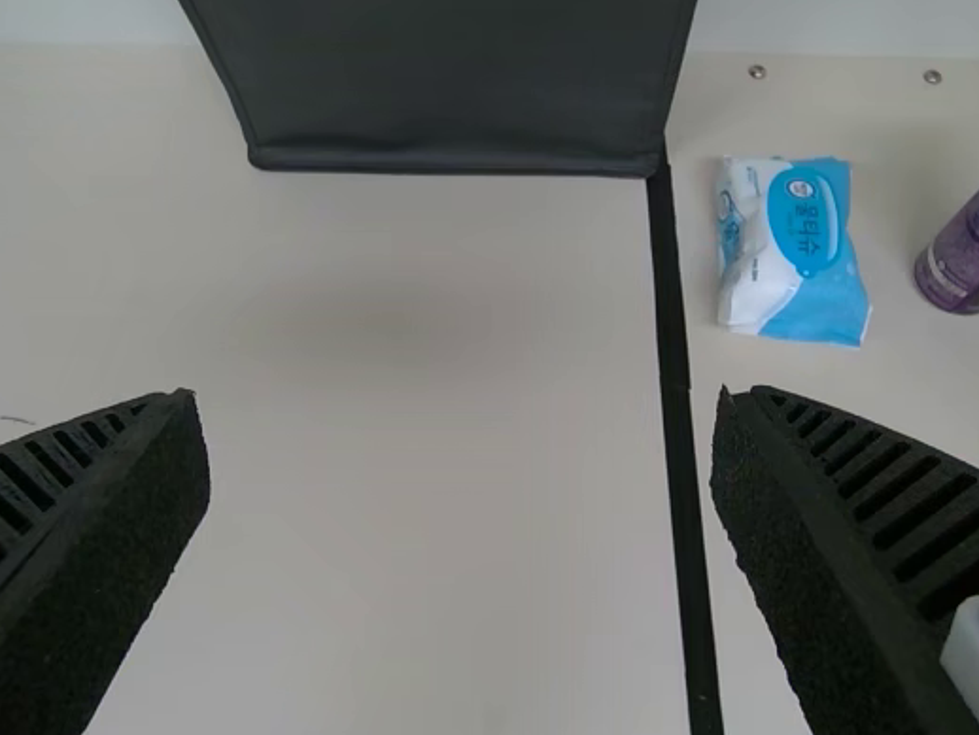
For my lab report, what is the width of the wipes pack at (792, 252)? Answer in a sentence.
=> That'd be about 8.8 cm.
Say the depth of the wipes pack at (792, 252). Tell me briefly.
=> Around 45.3 cm.
